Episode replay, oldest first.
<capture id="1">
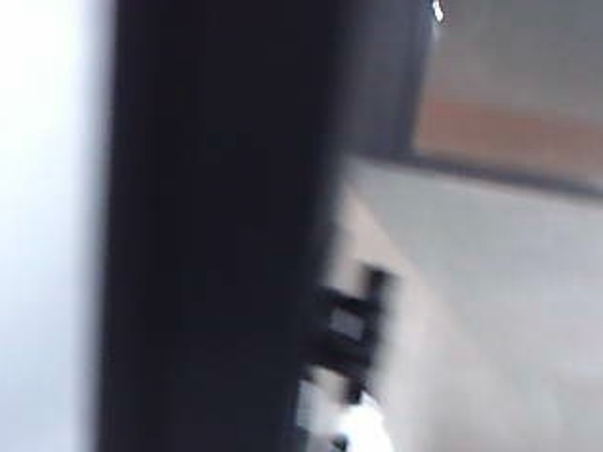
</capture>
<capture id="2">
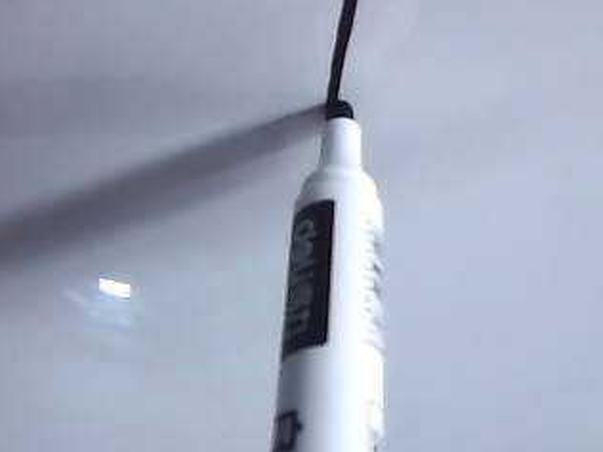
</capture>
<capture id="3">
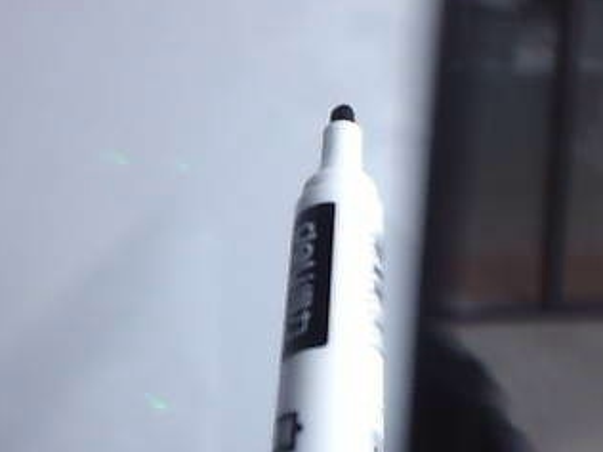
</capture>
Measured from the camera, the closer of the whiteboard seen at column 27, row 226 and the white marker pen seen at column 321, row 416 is the white marker pen.
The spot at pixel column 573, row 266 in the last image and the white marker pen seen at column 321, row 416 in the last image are 3.0 meters apart.
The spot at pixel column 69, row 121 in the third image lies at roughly 0.3 meters from the camera.
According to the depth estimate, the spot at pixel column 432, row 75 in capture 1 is 2.6 meters from the camera.
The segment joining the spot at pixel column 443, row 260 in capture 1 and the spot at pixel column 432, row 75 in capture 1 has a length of 0.7 meters.
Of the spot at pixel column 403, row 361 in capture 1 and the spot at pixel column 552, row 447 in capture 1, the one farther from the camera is the spot at pixel column 403, row 361 in capture 1.
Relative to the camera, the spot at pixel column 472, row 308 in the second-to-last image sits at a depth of 0.2 meters.
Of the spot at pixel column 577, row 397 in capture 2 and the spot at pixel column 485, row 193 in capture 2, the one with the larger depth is the spot at pixel column 577, row 397 in capture 2.
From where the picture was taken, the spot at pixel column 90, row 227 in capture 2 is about 0.2 meters away.
